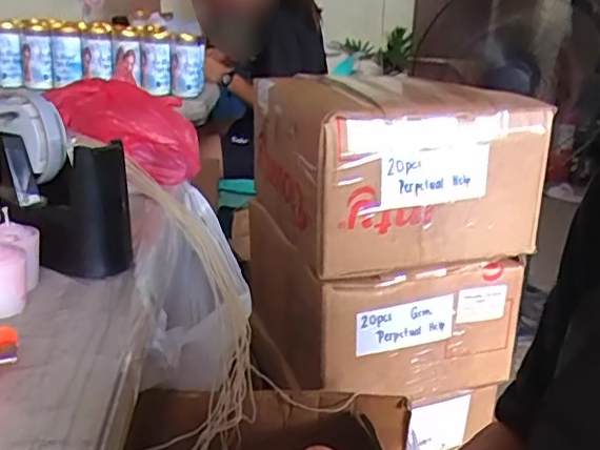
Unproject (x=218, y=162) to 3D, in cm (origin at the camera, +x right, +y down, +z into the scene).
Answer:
(-23.0, -17.6, 170.1)

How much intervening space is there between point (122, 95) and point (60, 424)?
0.554 m

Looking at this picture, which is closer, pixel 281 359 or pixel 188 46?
pixel 281 359

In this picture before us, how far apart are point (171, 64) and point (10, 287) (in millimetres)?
1149

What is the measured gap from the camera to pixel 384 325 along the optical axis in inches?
32.52

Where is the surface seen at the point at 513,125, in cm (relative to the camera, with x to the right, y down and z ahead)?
(27.7, -12.9, 78.5)

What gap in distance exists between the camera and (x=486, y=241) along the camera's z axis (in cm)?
82.2

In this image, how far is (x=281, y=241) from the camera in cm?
103.9

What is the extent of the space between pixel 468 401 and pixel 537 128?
1.499ft

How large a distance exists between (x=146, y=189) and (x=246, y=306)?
0.180 meters

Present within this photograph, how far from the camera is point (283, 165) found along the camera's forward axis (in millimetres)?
874

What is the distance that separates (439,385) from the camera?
0.902 m

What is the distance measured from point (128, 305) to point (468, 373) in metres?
0.630

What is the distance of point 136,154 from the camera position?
28.73 inches

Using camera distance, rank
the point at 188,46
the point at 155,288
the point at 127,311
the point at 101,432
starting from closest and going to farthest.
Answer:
1. the point at 101,432
2. the point at 127,311
3. the point at 155,288
4. the point at 188,46

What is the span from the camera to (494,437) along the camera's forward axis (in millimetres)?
348

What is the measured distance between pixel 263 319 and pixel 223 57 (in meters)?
0.983

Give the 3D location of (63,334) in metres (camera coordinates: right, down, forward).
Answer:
(-0.157, 0.073, 0.401)

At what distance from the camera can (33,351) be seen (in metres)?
0.376

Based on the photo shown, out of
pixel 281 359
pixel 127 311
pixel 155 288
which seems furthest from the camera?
pixel 281 359

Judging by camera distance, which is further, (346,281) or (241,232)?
(241,232)

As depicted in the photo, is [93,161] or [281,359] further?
[281,359]

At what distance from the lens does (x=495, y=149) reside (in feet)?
2.554
